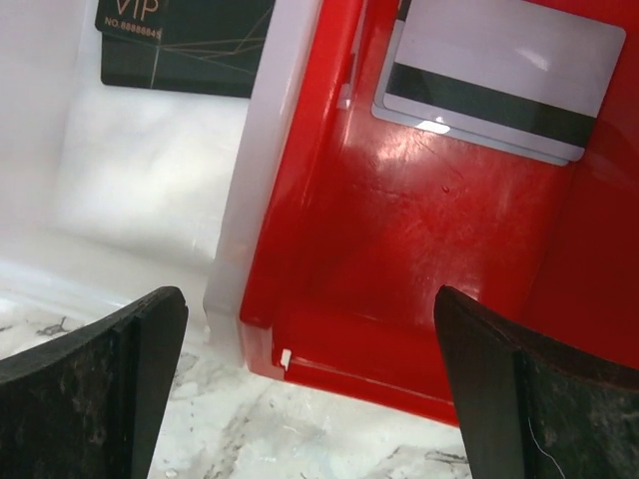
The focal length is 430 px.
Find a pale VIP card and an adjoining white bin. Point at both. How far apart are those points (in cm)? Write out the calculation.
Pale VIP card: pixel (498, 70), depth ≈ 17.6 cm
Adjoining white bin: pixel (66, 177), depth ≈ 19.7 cm
Offset in the image plane ≈ 19.4 cm
Depth offset = 19.7 - 17.6 = 2.1 cm
Distance = sqrt(offset in the image plane^2 + depth offset^2) = sqrt(19.4^2 + 2.1^2) = 19.5 cm
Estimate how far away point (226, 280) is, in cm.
12.1
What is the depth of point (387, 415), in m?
0.21
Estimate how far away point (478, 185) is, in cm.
18.4
